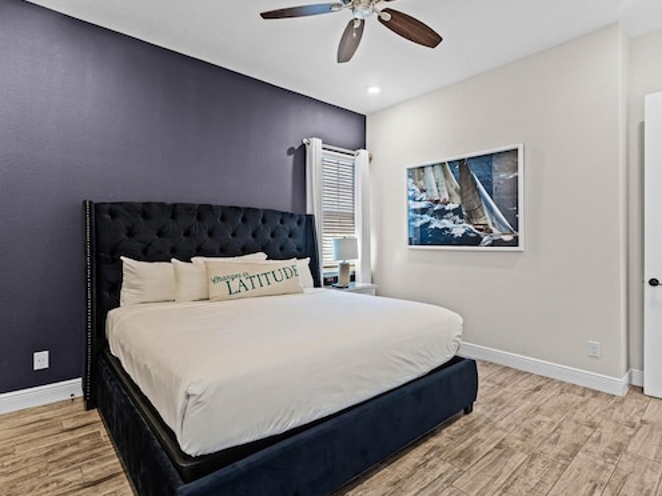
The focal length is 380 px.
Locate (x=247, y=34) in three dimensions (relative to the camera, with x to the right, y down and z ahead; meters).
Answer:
(-0.66, -1.72, 3.17)

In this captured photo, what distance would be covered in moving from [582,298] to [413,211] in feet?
6.45

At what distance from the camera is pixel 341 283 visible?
440 cm

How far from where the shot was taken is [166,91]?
3492 mm

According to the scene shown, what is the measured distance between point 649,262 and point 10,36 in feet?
16.0

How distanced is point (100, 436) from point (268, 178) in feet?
8.67

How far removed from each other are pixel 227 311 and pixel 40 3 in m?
2.57

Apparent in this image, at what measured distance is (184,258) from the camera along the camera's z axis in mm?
3427

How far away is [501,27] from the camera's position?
2.90 meters

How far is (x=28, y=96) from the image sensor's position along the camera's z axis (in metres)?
2.91

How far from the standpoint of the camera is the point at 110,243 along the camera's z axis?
3.08m

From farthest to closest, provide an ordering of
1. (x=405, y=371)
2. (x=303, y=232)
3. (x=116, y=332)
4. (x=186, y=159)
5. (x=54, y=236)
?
(x=303, y=232) > (x=186, y=159) > (x=54, y=236) > (x=116, y=332) > (x=405, y=371)

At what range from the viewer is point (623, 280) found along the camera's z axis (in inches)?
111

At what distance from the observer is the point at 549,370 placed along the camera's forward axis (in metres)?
3.17

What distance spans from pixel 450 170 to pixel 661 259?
1970 mm

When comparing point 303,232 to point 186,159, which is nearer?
point 186,159

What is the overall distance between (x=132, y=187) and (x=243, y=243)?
40.3 inches

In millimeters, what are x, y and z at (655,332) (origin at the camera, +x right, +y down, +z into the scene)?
(2461, 641, 2698)

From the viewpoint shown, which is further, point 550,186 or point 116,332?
point 550,186

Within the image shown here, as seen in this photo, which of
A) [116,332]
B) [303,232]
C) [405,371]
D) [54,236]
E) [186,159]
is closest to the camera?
[405,371]

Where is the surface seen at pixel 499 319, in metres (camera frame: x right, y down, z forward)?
(1.62, 0.68, 3.54)

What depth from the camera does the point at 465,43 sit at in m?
3.15

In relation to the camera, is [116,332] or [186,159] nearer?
[116,332]
